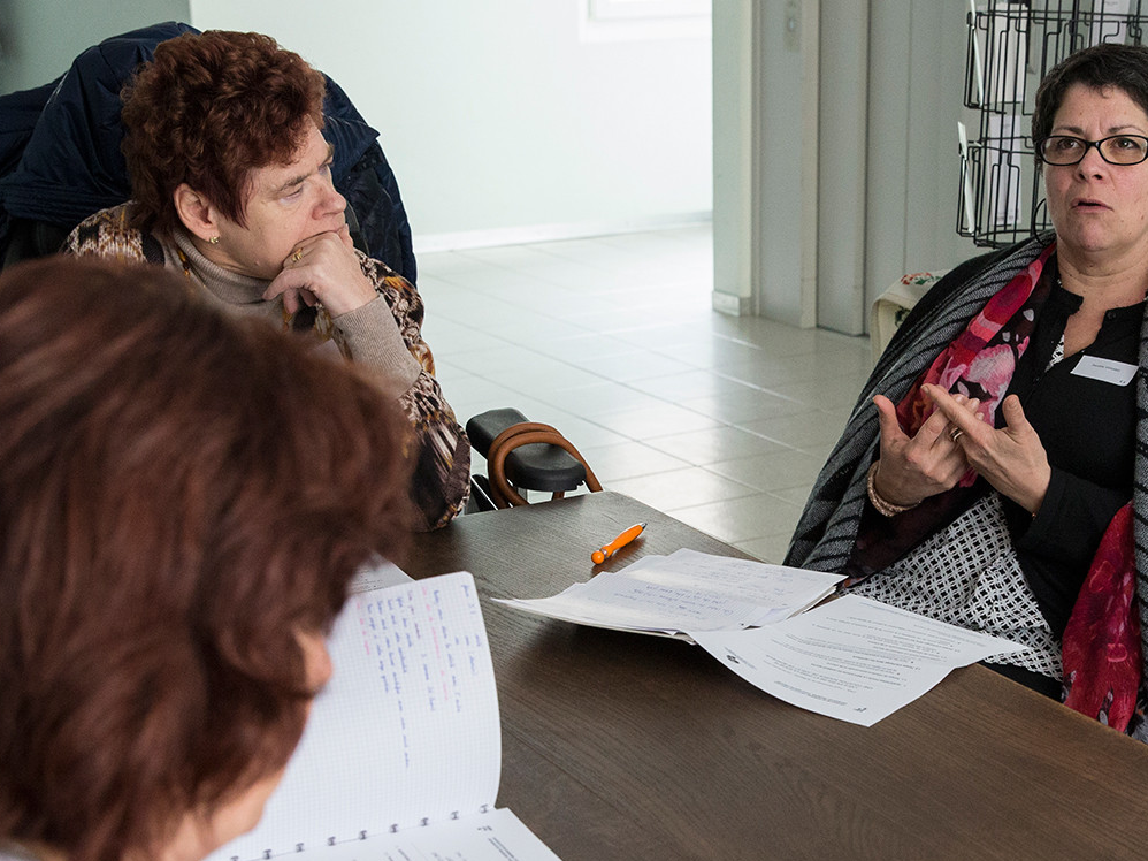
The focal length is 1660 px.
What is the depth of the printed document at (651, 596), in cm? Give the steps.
Edges: (503, 601), (839, 581)
Physical size ≈ 37.7 cm
Apparent size = √((839 − 503)² + (601 − 581)²) = 337 px
Depth = focal length × physical size ÷ apparent size = 1660 × 37.7 ÷ 337 = 185.7 cm
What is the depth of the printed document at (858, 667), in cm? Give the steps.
Edges: (692, 634), (1025, 647)
Physical size ≈ 34.2 cm
Apparent size = √((1025 − 692)² + (647 − 634)²) = 333 px
Depth = focal length × physical size ÷ apparent size = 1660 × 34.2 ÷ 333 = 170.5 cm
